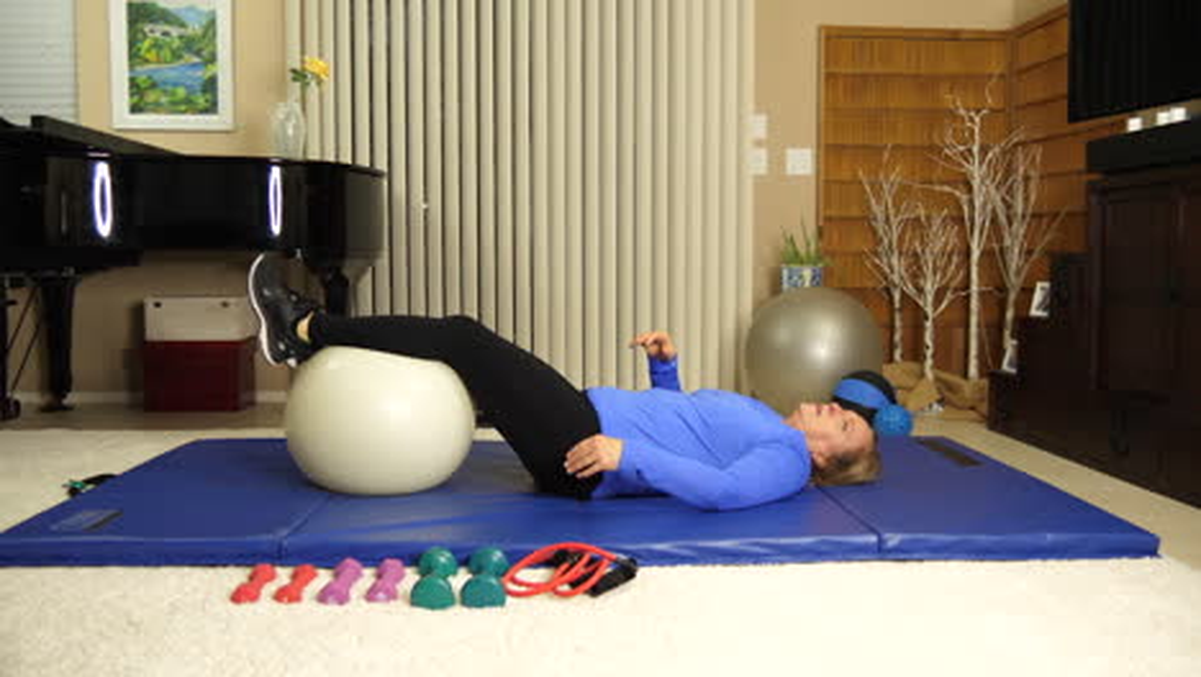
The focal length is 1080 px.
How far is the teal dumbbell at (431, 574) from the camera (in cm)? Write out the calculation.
Edges: (433, 546), (433, 609)
True size ≈ 11.4 cm
Size in the image = 609 − 546 = 63 px
Distance from the camera = focal length × true size ÷ size in the image = 1080 × 11.4 ÷ 63 = 195.4 cm
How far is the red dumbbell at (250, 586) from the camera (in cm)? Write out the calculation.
Edges: (271, 565), (236, 604)
True size ≈ 9.7 cm
Size in the image = √((271 − 236)² + (604 − 565)²) = 52 px
Distance from the camera = focal length × true size ÷ size in the image = 1080 × 9.7 ÷ 52 = 201.5 cm
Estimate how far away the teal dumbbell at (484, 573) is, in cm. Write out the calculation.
Edges: (485, 546), (485, 608)
True size ≈ 11.1 cm
Size in the image = 608 − 546 = 62 px
Distance from the camera = focal length × true size ÷ size in the image = 1080 × 11.1 ÷ 62 = 193.4 cm
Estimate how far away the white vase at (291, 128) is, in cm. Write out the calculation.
Edges: (289, 99), (289, 158)
True size ≈ 24.2 cm
Size in the image = 158 − 99 = 59 px
Distance from the camera = focal length × true size ÷ size in the image = 1080 × 24.2 ÷ 59 = 443.0 cm
